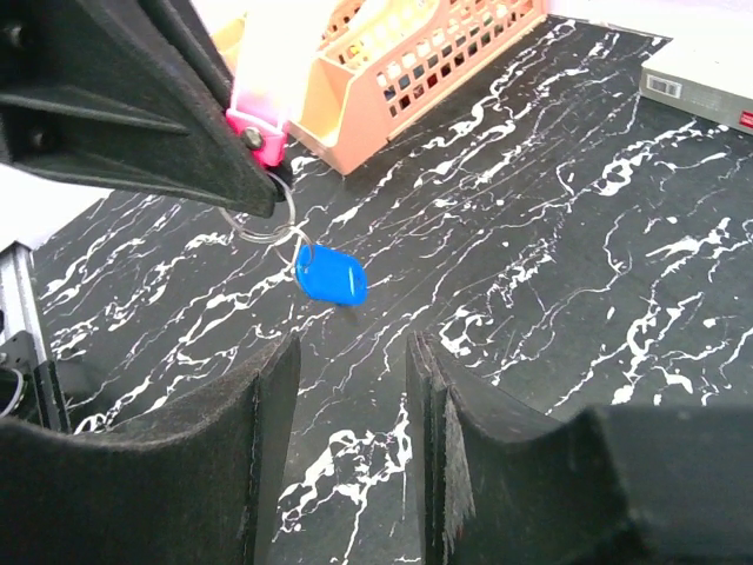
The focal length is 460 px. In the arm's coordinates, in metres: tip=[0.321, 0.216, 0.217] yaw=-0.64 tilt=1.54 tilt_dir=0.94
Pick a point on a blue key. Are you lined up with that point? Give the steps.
Blue key: pixel (331, 277)
Where the gripper would land if lowered vertically: (466, 489)
Offset right in the image ≈ -0.013 m
Offset up in the image ≈ 0.035 m
Image right, in the arm's axes = (cos(yaw), sin(yaw)) = (cos(-0.64), sin(-0.64)) = (0.802, -0.597)
Image up, in the arm's axes = (-sin(yaw), cos(yaw)) = (0.597, 0.802)
Move = offset right · image right + offset up · image up = -0.013 · (0.802, -0.597) + 0.035 · (0.597, 0.802) = (0.010, 0.036) m
Target = tip + move = (0.321, 0.216) + (0.010, 0.036) = (0.331, 0.252) m
Distance to move = √(0.010² + 0.036²) = 0.037 m
Lined up (within 0.02 m)? 0.037 ≥ 0.02, so no
